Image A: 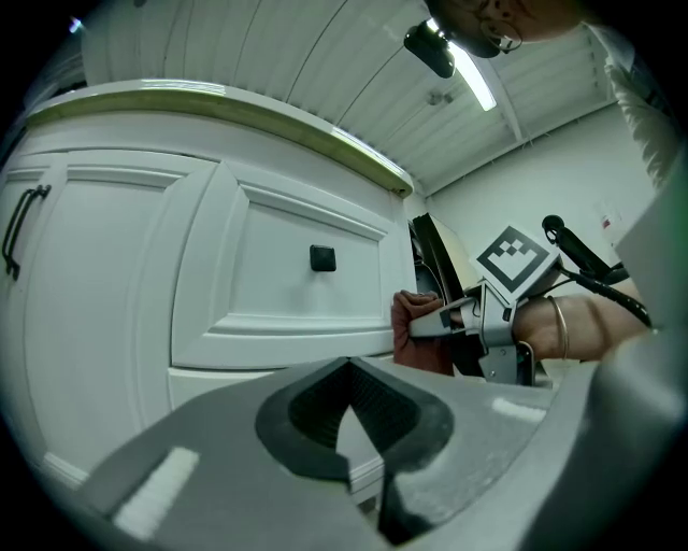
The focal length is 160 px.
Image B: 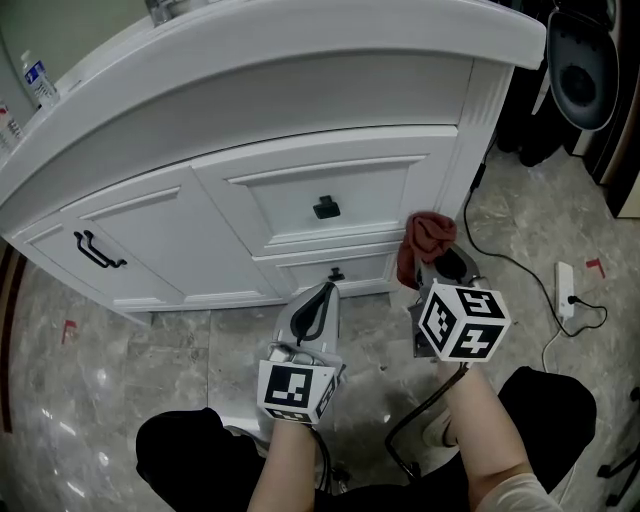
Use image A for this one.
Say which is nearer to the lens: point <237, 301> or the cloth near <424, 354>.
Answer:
point <237, 301>
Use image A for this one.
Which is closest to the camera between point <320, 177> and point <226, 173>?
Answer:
point <226, 173>
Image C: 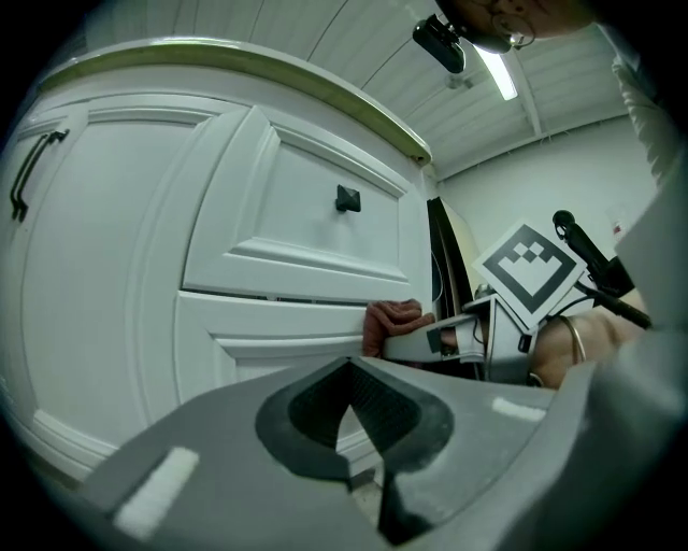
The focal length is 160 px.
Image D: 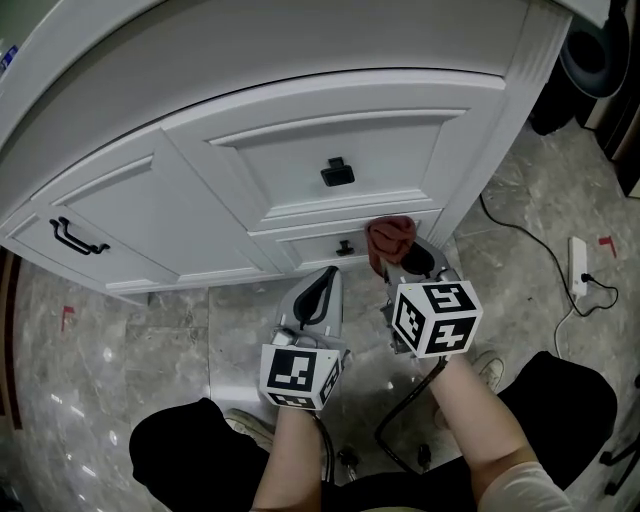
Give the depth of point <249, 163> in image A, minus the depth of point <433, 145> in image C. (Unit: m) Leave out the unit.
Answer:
-1.735
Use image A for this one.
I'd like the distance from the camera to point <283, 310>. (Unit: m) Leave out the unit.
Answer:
0.160
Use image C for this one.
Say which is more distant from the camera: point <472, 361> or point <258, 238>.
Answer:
point <258, 238>
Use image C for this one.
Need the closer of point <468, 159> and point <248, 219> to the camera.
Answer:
point <248, 219>
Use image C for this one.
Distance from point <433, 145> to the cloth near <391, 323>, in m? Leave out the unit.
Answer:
3.009
